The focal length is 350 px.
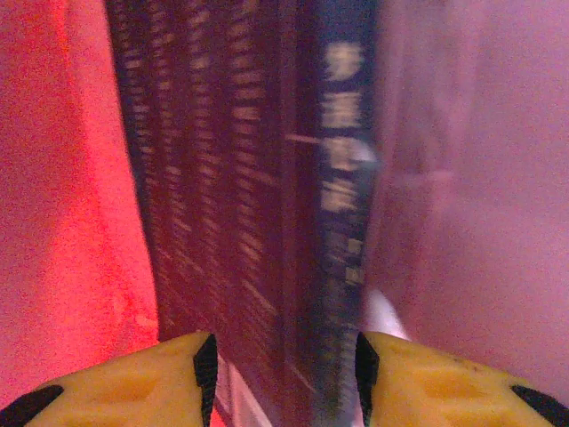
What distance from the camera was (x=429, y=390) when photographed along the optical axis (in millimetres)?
71

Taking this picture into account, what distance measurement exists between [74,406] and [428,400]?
0.196 feet

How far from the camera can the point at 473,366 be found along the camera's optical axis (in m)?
0.070

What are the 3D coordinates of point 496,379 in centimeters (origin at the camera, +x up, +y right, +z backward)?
(-3.0, 4.0, -6.5)

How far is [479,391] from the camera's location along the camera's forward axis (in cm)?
6.2

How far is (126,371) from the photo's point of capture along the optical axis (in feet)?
0.231

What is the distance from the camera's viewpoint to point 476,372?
0.068 meters

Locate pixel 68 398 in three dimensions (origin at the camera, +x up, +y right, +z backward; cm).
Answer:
(-3.1, -3.8, -6.0)

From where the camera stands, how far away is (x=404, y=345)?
8.0cm

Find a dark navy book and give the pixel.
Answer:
(258, 196)

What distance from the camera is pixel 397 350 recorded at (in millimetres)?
78

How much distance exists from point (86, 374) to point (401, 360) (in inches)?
2.50

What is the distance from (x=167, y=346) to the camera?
0.081 meters
